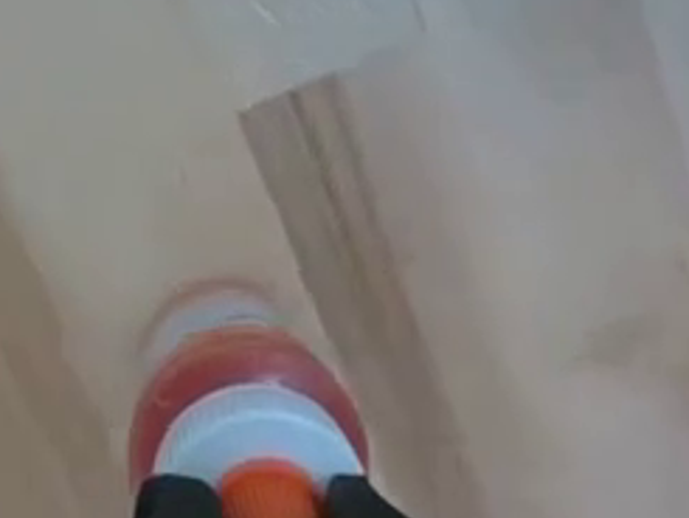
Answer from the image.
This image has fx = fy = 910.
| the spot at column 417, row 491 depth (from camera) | 0.223 meters |
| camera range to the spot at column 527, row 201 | 0.218 meters |
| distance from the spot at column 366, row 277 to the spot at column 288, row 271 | 0.018 meters |
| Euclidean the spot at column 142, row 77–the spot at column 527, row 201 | 0.091 meters |
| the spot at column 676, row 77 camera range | 0.220 meters |
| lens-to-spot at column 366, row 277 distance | 0.215 meters |
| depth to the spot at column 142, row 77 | 0.201 meters |
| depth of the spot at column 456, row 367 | 0.221 meters |
